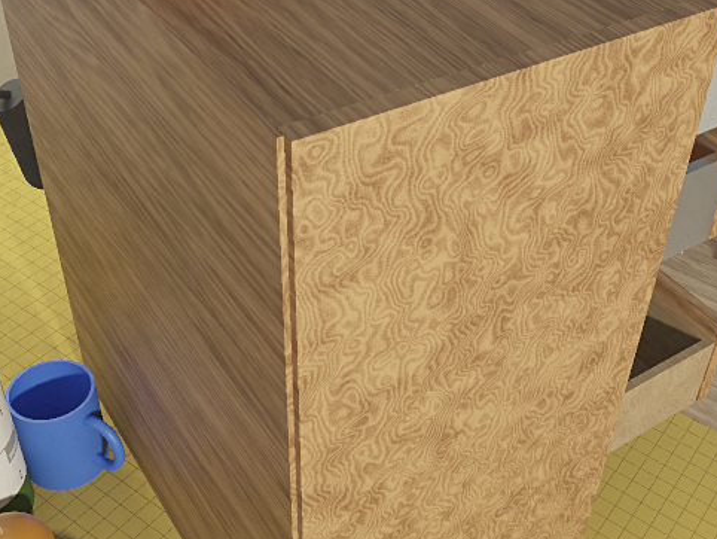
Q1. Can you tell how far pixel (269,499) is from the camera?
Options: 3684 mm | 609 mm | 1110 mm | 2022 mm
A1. 609 mm

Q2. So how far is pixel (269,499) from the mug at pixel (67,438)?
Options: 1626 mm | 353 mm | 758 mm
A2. 353 mm

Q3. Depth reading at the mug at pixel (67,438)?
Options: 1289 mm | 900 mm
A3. 900 mm

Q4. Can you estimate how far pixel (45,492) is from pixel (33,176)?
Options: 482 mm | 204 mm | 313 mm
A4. 313 mm

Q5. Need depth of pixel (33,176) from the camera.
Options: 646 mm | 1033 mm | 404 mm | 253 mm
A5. 1033 mm

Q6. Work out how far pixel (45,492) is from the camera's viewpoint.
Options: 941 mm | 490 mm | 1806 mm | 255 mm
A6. 941 mm

